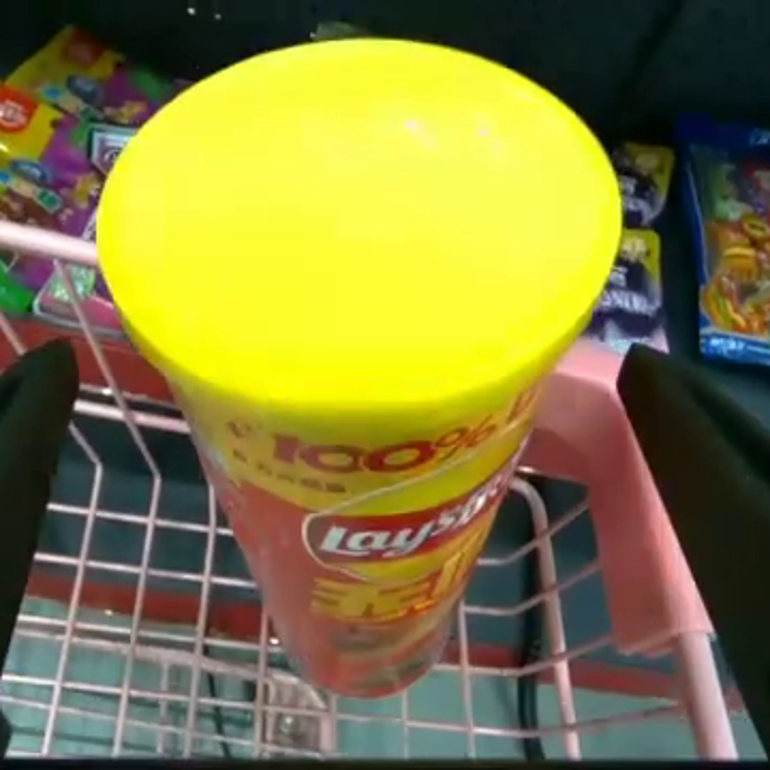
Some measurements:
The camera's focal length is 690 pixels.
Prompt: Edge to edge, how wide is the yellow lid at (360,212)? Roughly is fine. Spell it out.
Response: Seven centimetres

